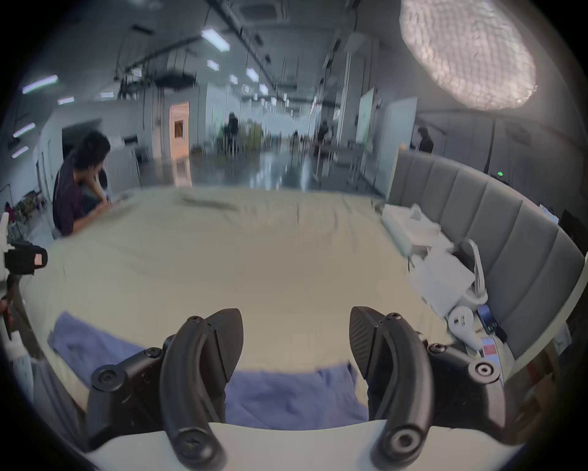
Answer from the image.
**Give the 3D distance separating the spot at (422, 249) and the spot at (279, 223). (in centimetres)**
52.3 centimetres.

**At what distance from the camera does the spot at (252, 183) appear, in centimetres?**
293.2 centimetres.

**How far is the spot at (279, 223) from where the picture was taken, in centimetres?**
63.9 centimetres.

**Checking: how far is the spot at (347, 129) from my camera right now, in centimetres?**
485.5 centimetres.

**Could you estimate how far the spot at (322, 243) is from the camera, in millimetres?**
549 millimetres.

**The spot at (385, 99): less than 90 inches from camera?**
No.

